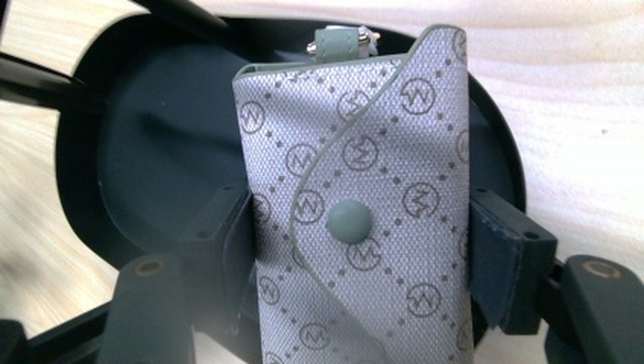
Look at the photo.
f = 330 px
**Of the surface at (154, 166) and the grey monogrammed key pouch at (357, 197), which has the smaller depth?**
the grey monogrammed key pouch at (357, 197)

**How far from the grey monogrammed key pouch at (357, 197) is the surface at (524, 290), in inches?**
1.5 in

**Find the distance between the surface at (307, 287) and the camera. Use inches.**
3.1 in

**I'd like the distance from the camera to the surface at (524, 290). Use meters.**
0.067 m

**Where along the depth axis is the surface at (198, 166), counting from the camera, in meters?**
0.206 m

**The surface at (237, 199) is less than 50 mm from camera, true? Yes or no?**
no

